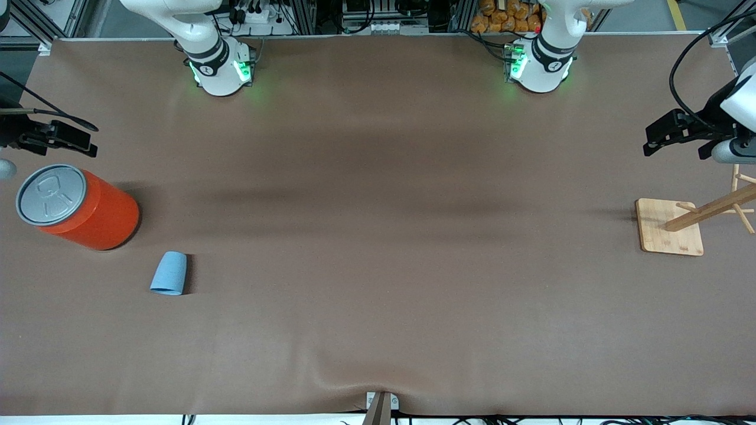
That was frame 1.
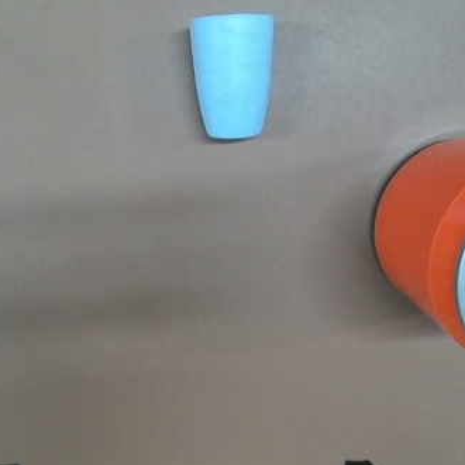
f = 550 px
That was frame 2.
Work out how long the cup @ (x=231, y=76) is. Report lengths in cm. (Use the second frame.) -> Judging from the image, the cup @ (x=231, y=76) is about 11.0 centimetres long.
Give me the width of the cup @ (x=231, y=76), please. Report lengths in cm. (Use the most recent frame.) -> The cup @ (x=231, y=76) has a width of 6.9 centimetres.
